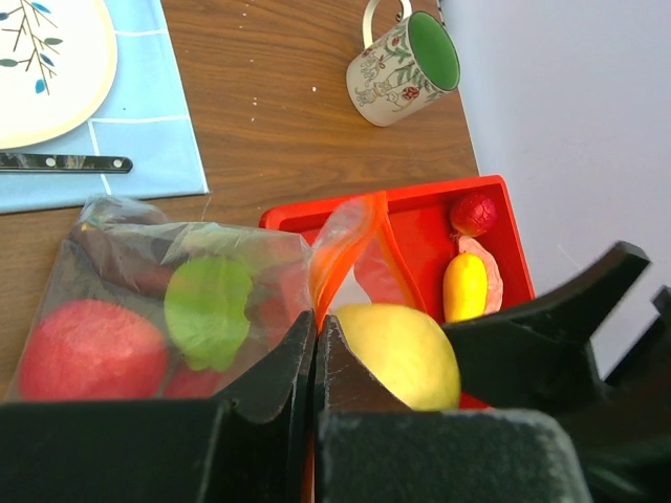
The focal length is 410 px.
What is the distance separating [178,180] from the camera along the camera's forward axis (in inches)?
14.44

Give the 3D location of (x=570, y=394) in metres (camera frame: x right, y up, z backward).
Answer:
(0.102, -0.063, -0.181)

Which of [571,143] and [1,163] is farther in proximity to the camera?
[571,143]

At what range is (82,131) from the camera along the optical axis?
323 mm

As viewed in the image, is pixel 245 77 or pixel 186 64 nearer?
pixel 186 64

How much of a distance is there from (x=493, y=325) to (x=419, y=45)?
0.425m

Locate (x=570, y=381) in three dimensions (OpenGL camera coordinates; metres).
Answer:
(0.105, -0.058, -0.186)

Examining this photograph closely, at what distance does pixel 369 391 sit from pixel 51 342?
239mm

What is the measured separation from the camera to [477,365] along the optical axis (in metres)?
0.205

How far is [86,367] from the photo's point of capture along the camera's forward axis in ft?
0.783

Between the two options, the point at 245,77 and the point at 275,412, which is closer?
the point at 275,412

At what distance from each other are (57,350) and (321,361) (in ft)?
0.708

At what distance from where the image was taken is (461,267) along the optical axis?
56.5 centimetres

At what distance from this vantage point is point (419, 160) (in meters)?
0.619

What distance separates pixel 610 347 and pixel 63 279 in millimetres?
763

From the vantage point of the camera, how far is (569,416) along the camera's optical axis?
12.3 cm

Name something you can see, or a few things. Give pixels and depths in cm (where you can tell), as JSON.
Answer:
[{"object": "red fruit", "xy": [89, 351], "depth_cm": 24.2}, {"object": "orange-red zipper", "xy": [341, 253]}, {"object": "knife", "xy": [63, 161], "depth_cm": 30.6}, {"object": "bag", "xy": [127, 263], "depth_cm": 28.7}, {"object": "patterned mug", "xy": [404, 65], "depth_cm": 47.1}]

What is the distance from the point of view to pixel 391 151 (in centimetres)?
57.8
